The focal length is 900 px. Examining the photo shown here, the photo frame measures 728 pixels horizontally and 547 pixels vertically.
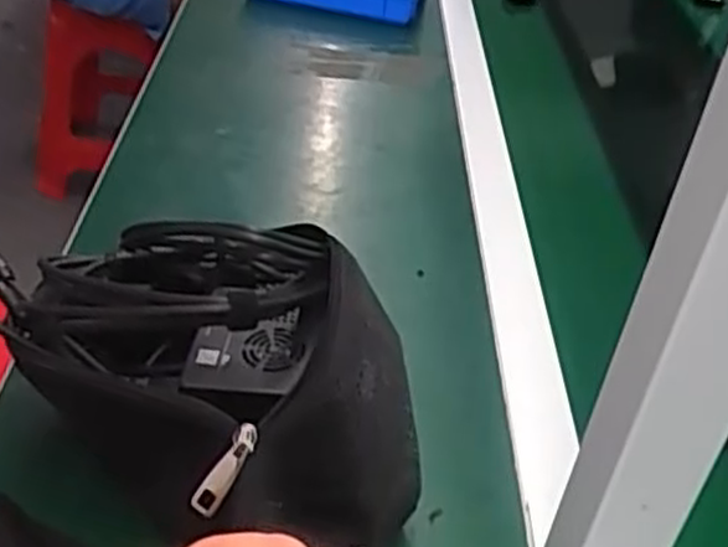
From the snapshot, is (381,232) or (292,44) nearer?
(381,232)

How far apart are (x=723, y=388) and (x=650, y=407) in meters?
0.031

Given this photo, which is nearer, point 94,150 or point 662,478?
point 662,478

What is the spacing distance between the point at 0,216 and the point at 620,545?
1.645 metres

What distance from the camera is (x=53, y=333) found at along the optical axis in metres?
0.465

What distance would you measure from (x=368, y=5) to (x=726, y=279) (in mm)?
759

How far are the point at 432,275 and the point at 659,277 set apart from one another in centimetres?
29.6

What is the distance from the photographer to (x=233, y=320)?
398 mm

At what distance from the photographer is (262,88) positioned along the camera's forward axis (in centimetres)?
86.3

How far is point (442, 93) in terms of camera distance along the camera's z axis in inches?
34.03

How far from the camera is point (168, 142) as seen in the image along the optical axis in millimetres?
757

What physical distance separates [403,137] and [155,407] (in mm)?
458

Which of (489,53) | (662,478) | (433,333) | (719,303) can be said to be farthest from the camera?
(489,53)

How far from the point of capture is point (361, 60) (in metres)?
0.917

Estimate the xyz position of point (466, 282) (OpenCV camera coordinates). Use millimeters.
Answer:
(74, 6, 645)

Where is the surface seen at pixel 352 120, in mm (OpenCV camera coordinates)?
(-10, -143, 836)

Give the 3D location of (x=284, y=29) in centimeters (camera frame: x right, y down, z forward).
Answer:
(-8.5, -26.3, 96.4)

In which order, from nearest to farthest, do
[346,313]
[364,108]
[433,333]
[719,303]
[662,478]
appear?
1. [719,303]
2. [662,478]
3. [346,313]
4. [433,333]
5. [364,108]

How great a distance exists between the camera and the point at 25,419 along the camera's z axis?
54.2 centimetres

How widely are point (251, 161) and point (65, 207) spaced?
3.786 feet

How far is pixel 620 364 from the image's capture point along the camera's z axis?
392 mm

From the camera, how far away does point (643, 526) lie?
1.291 feet

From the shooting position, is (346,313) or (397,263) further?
(397,263)
